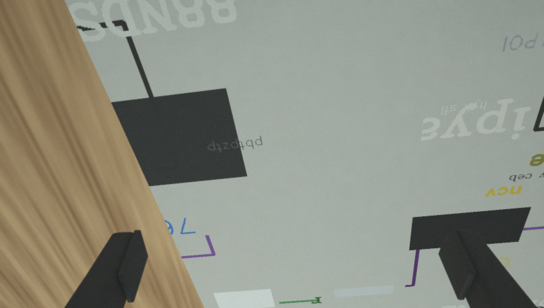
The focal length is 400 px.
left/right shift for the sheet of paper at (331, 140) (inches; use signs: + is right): 0.7
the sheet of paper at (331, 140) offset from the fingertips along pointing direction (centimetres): 5.9
